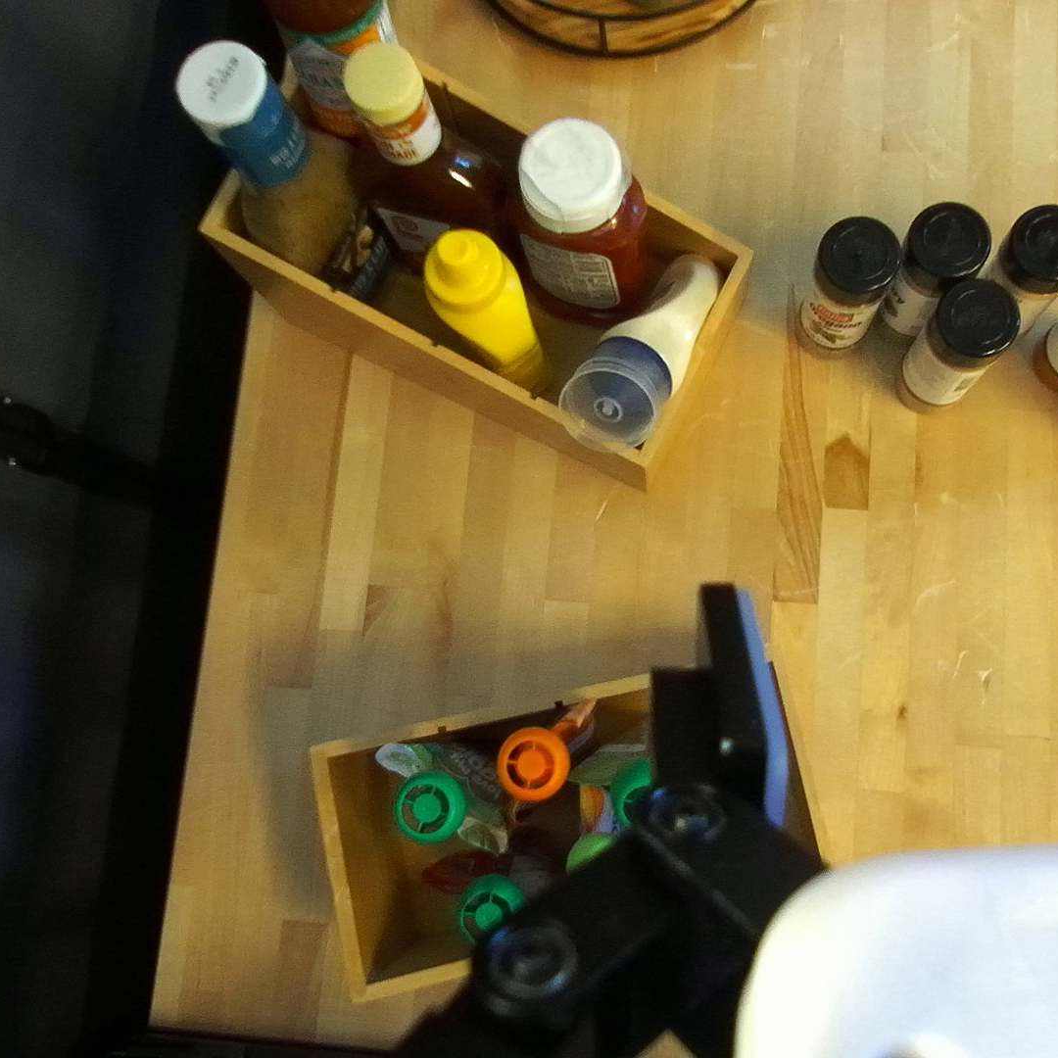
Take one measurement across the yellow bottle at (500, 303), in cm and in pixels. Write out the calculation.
Physical span ≈ 4.0 cm
Edge pixels: (463, 335), (522, 286)
Apparent span = √((522 − 463)² + (335 − 286)²) = 77 px
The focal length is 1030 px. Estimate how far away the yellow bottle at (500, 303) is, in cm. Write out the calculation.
Depth = focal length × physical span / apparent span = 1030 × 4.0 / 77 = 53.5 cm
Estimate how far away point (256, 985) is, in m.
0.61
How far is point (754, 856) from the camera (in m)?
0.10
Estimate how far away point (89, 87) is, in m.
0.76
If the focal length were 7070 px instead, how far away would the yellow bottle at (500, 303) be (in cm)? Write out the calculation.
Depth = focal length × physical span / apparent span = 7070 × 4.0 / 77 = 367.3 cm
